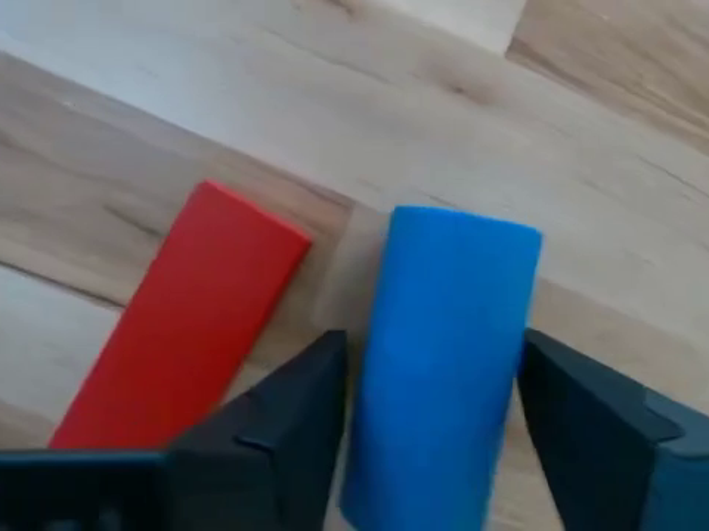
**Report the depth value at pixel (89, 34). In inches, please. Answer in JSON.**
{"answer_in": 4.3}

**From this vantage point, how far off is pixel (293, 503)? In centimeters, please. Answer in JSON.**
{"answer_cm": 6.7}

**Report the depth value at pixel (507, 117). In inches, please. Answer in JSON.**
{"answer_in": 4.3}

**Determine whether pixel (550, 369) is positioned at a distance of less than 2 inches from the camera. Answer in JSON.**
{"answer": false}

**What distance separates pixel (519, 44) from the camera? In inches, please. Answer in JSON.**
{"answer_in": 4.3}

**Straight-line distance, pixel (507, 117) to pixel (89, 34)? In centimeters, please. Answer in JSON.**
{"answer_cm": 9.5}

